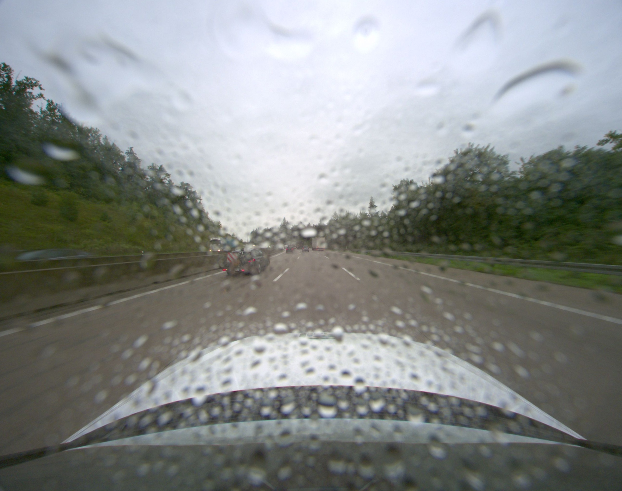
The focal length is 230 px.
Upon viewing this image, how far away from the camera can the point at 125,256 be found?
1192 cm

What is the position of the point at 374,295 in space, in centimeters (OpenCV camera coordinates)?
(175, 150, 683)

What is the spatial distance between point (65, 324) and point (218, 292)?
3601 millimetres

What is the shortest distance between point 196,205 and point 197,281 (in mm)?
3185

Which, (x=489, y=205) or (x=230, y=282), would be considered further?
(x=489, y=205)

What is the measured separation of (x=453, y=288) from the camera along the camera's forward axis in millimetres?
7826

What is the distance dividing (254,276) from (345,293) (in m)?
4.89

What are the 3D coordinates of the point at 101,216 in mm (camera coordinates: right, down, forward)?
(-37929, -4814, 41297)

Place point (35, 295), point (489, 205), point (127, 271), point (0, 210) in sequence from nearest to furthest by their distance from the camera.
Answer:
point (35, 295) < point (127, 271) < point (489, 205) < point (0, 210)

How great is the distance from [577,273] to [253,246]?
557 inches

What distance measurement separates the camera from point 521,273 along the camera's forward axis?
10.6m

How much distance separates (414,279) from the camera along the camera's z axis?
395 inches

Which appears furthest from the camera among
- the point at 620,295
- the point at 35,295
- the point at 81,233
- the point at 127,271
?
the point at 81,233

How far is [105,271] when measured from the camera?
778 centimetres

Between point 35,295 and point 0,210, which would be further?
point 0,210

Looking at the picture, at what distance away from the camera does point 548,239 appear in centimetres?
1377

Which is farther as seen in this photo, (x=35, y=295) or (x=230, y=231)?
(x=230, y=231)

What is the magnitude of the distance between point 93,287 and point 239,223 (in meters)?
5.29

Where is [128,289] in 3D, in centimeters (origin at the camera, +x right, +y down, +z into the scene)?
(-686, 163, 857)

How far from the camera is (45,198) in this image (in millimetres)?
33954

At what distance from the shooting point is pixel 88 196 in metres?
67.2

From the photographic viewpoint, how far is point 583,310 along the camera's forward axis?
505 cm

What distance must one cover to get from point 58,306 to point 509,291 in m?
12.9
